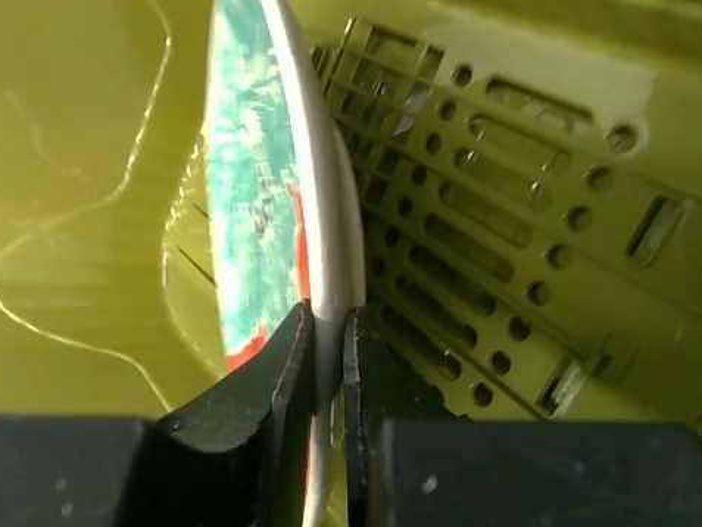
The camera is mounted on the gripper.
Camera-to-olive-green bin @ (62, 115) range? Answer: 32.2 cm.
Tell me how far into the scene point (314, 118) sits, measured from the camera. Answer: 14.0 cm.
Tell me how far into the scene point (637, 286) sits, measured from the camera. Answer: 19.5 cm.
